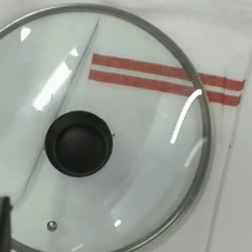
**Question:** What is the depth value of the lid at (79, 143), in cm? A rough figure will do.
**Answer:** Roughly 44 cm

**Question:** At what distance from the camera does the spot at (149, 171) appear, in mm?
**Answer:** Roughly 498 mm

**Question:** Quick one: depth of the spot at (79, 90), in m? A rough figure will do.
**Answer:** Roughly 0.48 m

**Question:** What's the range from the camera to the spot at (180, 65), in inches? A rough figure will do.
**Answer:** Roughly 19 in

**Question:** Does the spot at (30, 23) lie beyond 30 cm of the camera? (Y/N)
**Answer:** Y

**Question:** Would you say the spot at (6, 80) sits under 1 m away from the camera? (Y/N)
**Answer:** Y

